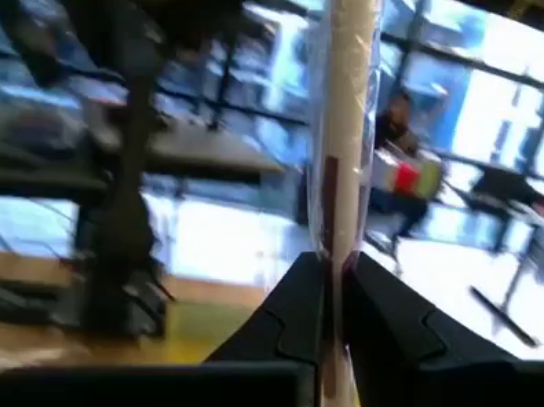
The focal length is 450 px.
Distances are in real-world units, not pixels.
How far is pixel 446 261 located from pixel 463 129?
117.1 centimetres

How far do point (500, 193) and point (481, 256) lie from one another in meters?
1.601

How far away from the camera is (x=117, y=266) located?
57.1 centimetres

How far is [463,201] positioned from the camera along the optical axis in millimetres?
2430

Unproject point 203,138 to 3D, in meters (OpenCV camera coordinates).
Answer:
(-0.193, -0.187, 1.276)

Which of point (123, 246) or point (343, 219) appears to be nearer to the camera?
point (343, 219)

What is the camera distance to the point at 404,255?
147.89 inches

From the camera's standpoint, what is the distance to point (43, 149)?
986mm

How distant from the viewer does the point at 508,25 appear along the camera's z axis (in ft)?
11.819

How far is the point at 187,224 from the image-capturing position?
323.4cm

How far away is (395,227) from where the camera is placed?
3.405m

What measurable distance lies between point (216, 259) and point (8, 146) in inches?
76.56

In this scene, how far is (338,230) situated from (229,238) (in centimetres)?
308.7

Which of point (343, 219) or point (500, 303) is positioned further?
point (500, 303)

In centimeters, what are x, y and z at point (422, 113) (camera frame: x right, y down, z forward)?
(128.4, -76.9, 371.5)

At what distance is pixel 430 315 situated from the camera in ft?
0.229

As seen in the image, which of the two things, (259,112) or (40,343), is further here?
(259,112)

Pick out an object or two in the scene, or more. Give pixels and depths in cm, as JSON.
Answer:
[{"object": "wrapped toothbrush", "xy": [343, 107], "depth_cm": 8.9}]
